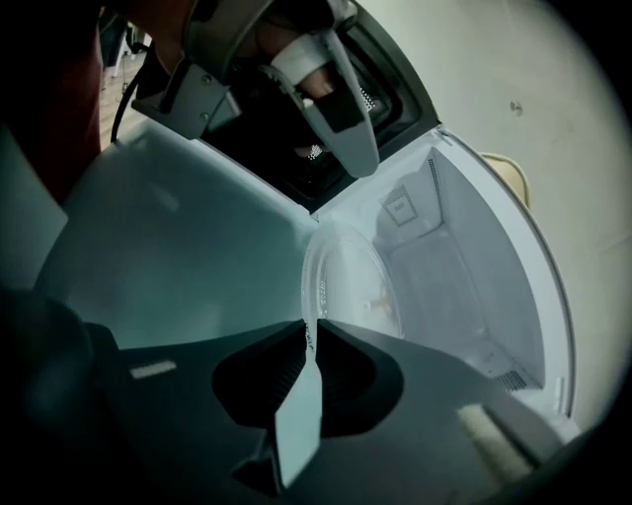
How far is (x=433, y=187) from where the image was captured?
8.13 inches

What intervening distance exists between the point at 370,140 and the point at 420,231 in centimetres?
34.9

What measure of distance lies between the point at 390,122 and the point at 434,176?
4.36 inches

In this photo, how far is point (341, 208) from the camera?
0.810ft

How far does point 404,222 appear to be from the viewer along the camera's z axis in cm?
32.1

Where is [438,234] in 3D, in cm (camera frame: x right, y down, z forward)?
(31.9, -3.4, 31.4)

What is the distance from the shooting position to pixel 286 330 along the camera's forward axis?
0.089m

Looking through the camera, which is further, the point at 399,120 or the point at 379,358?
the point at 399,120

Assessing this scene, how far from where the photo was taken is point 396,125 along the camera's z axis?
138 mm

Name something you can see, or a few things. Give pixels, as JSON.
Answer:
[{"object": "turntable plate", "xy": [347, 285]}, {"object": "microwave", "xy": [465, 266]}, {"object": "teal table", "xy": [178, 257]}]

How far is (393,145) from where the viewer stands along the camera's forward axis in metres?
0.156

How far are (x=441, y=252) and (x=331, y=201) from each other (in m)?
0.313

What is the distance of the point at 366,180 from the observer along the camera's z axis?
0.649 ft

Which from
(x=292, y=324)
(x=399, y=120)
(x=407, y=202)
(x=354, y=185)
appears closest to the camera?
(x=292, y=324)

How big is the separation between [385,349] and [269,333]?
6.4cm

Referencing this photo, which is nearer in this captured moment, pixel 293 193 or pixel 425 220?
pixel 293 193

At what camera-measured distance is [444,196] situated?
0.681 ft

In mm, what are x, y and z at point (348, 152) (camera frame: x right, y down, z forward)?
(23, -63, 88)
